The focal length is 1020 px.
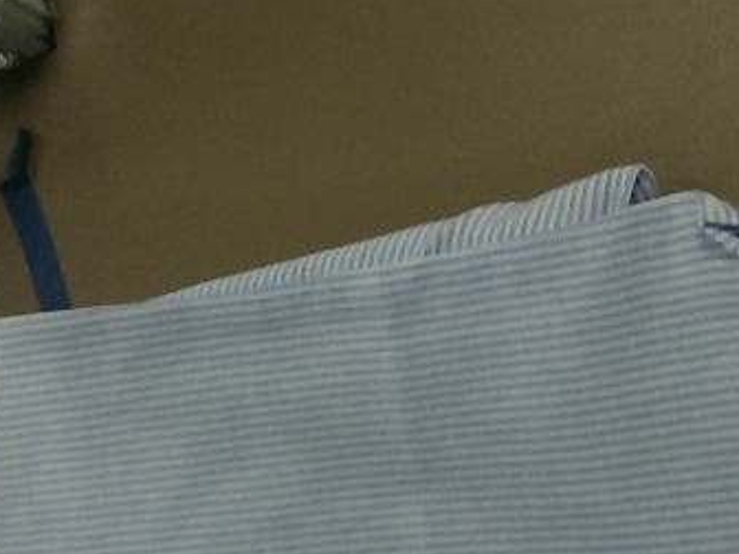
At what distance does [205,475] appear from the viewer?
0.866 ft

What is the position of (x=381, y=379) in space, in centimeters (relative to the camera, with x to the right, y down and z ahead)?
(0.3, 2.5, 24.7)

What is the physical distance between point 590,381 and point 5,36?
18.5 cm

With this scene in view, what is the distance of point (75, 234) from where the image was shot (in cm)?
29.7

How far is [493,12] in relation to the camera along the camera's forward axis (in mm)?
259

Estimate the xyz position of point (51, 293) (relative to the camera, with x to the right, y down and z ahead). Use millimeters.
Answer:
(-90, 5, 298)

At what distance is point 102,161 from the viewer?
0.297 m

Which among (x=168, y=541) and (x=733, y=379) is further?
(x=168, y=541)

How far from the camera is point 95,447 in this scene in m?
0.277

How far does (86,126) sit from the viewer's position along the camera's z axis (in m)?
0.300

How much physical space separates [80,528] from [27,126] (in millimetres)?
117

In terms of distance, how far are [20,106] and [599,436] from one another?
0.631 feet

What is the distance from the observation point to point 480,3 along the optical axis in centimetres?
26.1

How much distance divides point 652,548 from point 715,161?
0.297 feet

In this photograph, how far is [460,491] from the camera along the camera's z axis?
24.3 cm

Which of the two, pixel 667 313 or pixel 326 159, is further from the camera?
pixel 326 159

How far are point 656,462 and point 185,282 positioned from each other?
13.5cm

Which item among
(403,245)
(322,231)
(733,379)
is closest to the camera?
(733,379)

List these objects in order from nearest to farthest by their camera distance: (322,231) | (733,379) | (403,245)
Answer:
(733,379)
(403,245)
(322,231)

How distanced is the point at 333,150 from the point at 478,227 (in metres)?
0.051

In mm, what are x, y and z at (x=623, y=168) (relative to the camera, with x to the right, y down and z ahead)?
(59, -25, 233)

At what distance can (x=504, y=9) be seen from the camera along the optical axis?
0.848 feet
